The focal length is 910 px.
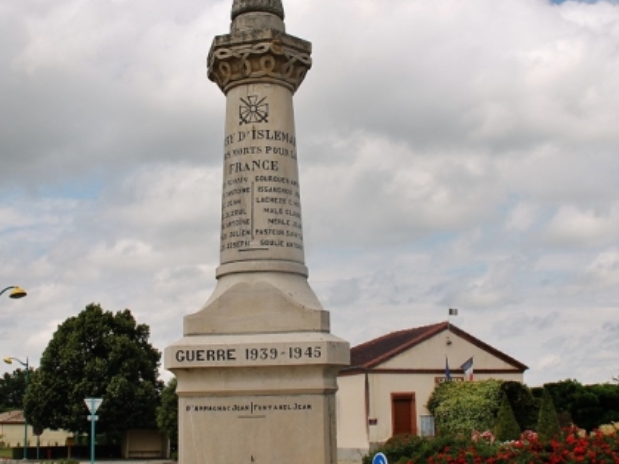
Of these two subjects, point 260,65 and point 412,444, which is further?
point 412,444

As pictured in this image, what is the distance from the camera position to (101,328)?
167ft

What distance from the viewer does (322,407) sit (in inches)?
307

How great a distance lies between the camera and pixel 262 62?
8.64 meters

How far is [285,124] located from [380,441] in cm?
3080

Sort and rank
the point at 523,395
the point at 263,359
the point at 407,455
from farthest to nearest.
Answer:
the point at 523,395 > the point at 407,455 > the point at 263,359

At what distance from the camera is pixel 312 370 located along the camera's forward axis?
7786mm

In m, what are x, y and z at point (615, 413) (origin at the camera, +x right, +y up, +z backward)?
(16.92, -10.00, -51.03)

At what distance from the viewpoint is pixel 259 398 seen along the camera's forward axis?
7840 mm

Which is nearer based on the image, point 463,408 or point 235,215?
point 235,215

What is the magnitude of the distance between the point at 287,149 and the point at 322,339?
1.93m

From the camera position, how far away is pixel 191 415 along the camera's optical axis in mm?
7914

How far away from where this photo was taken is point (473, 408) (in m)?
36.2

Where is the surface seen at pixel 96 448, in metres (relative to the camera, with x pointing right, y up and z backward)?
(-12.24, -12.44, -52.72)

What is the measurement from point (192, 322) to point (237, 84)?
234 cm

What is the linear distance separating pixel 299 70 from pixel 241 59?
0.59 metres

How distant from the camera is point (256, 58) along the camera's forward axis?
8.64 m

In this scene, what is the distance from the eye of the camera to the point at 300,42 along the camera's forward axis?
8842 mm

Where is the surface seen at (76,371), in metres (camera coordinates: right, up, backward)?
(-12.68, -7.57, -49.69)

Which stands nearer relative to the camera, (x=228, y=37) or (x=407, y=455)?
(x=228, y=37)

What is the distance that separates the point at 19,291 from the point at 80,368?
68.5 feet

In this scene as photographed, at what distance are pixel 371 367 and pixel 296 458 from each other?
30915 millimetres

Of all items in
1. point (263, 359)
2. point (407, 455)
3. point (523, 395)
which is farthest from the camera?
point (523, 395)
